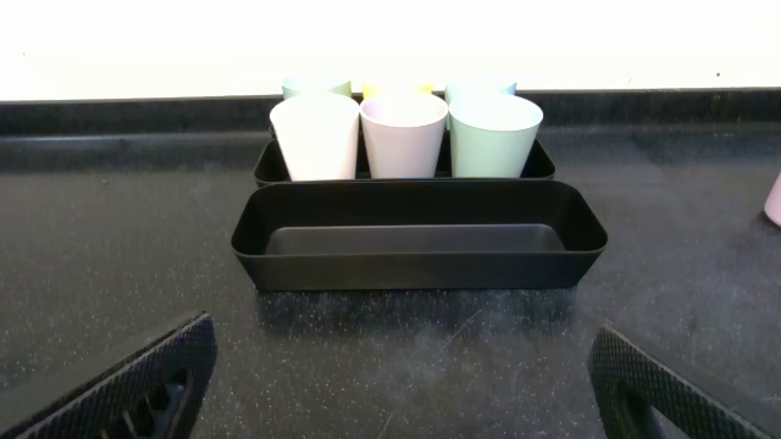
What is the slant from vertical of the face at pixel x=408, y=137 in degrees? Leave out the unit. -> 10
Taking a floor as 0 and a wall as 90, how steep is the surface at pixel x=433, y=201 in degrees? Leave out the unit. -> 88
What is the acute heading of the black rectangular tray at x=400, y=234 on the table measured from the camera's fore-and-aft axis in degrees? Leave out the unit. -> 90
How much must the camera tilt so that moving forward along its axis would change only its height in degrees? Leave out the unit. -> 51
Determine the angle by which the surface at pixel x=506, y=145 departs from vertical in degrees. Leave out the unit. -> 9
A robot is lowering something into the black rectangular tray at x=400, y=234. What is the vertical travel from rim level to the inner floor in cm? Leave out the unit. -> 4.4
